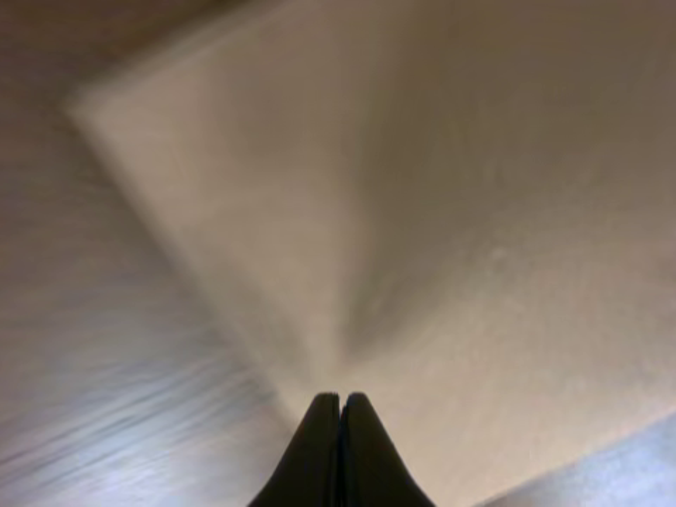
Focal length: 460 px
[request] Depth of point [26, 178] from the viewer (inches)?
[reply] around 7.0 inches
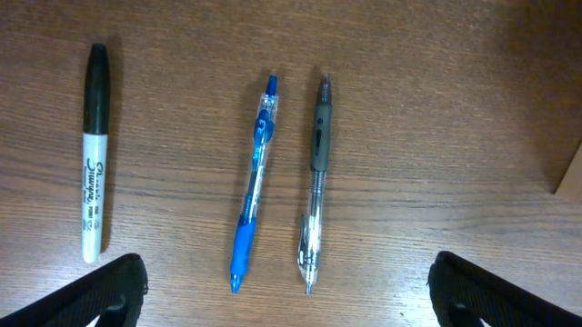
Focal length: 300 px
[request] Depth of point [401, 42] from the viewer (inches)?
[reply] around 6.9 inches
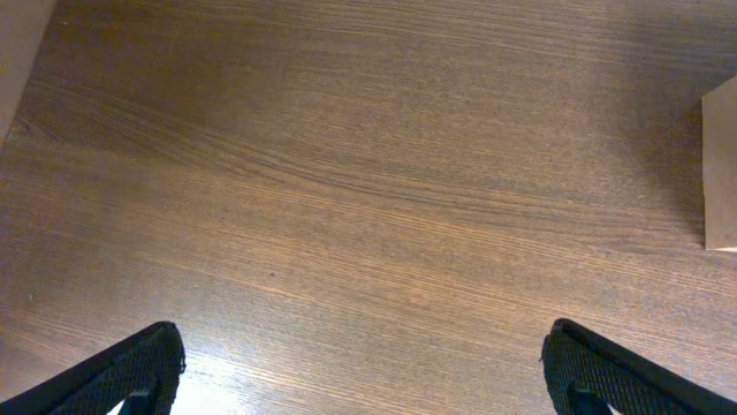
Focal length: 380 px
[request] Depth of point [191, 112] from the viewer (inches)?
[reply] around 15.6 inches
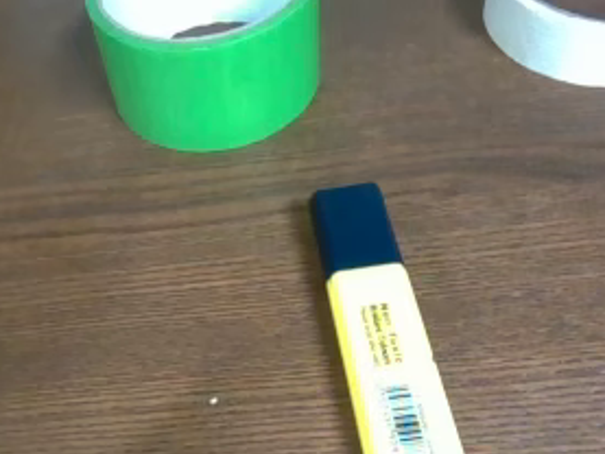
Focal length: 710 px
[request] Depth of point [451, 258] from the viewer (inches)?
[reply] around 9.8 inches
